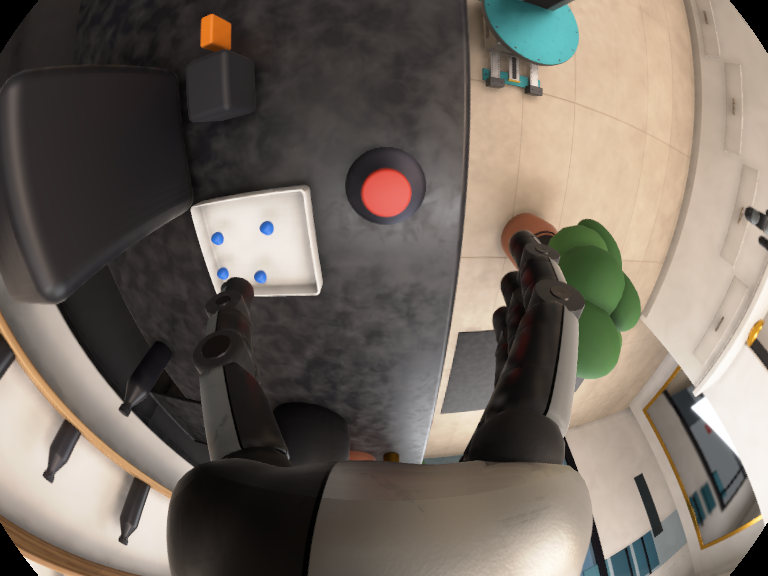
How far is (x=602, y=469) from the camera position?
82.28 inches

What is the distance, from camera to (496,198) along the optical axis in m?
1.213

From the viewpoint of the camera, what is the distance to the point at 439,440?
2.538m

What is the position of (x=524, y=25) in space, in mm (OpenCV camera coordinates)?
(526, -983, 570)

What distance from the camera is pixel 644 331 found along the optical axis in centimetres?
179.1

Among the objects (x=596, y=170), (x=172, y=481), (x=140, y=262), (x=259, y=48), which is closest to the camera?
(x=259, y=48)

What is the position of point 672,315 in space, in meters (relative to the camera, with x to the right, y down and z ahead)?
(2.321, 0.221, 1.279)

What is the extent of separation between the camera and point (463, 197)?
0.395 m

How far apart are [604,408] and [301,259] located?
13.595ft

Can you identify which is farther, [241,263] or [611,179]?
[611,179]

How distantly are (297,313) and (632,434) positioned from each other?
4.692 meters

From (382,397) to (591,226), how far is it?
3.179 feet

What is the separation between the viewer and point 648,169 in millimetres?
1020

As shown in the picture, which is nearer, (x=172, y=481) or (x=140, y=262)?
(x=140, y=262)

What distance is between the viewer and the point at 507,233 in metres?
1.249

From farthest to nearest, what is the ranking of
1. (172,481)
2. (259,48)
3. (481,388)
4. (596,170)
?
1. (481,388)
2. (596,170)
3. (172,481)
4. (259,48)

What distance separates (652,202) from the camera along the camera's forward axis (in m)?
1.133

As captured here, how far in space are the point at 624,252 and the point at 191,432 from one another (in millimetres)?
2742

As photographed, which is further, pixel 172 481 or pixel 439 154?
pixel 172 481

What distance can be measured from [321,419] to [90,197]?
26.87 inches

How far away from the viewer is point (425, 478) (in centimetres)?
3.1

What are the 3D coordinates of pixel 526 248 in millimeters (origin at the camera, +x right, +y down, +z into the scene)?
(58, -16, 99)

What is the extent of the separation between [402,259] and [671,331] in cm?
247.0
